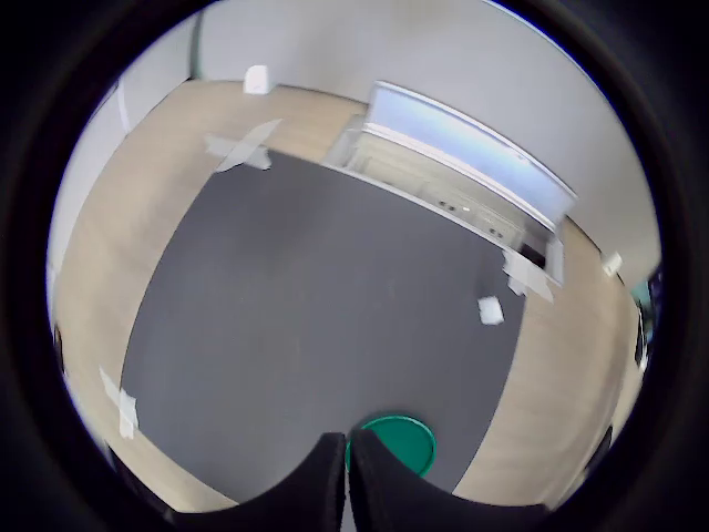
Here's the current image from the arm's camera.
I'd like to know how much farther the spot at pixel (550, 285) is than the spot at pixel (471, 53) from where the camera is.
About 11.6 centimetres.
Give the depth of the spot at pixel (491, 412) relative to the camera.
About 26.6 centimetres.
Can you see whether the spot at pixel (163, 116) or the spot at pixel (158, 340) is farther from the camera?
The spot at pixel (163, 116).
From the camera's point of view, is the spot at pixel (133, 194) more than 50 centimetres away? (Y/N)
N.
